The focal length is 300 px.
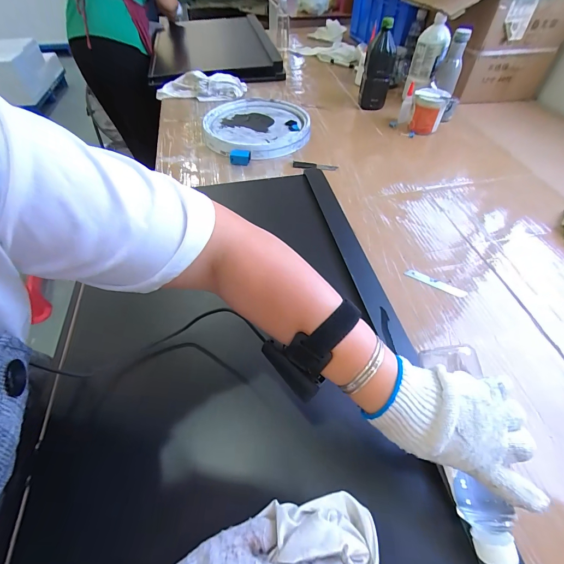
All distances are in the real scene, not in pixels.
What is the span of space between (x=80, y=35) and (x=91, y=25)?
3.65 inches

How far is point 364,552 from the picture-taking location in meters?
0.28

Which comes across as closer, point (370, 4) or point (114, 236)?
point (114, 236)

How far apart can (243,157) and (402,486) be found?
2.291 feet

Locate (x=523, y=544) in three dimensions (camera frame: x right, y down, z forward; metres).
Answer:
(0.249, 0.271, 0.326)

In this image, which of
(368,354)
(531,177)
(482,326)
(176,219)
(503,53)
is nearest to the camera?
(176,219)

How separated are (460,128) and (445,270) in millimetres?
602

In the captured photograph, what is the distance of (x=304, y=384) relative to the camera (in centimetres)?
30.1

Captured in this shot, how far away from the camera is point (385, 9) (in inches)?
46.88

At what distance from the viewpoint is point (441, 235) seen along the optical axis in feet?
2.03

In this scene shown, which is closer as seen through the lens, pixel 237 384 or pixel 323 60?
pixel 237 384

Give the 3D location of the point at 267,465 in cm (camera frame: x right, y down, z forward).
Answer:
(-1.7, 21.8, 36.5)

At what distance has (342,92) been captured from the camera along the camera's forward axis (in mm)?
1046

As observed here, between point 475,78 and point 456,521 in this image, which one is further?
point 475,78

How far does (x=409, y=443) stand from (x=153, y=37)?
1.98 meters

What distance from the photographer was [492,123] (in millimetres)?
898

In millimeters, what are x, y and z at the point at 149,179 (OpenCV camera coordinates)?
(-94, -73, 212)

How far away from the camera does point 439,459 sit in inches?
10.30

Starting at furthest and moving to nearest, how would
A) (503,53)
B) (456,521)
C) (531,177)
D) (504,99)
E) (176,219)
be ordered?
1. (504,99)
2. (503,53)
3. (531,177)
4. (456,521)
5. (176,219)

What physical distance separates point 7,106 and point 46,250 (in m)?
0.08

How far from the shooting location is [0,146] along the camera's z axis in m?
0.15

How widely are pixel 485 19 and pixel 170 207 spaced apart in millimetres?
1070

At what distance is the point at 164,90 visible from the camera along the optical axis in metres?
1.05
